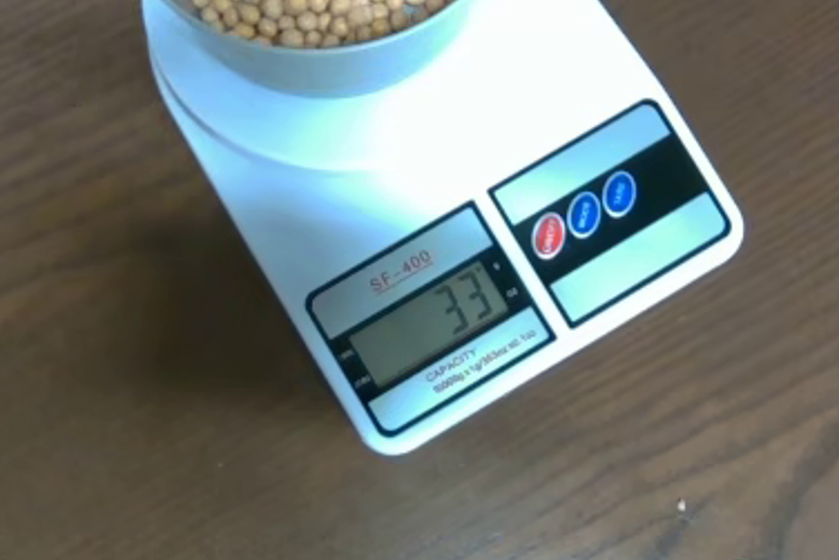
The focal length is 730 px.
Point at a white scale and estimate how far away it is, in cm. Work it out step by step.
Position in the image: (478, 208)
Edge pixels: (246, 239), (613, 22)
Size in pixels = √((613 − 246)² + (239 − 22)²) = 426 px
Physical size ≈ 15.0 cm
Distance from the camera = focal length × physical size ÷ size in pixels = 730 × 15.0 ÷ 426 = 25.7 cm
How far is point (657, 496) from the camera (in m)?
0.248
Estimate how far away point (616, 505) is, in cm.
24.8
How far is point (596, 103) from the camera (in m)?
0.250
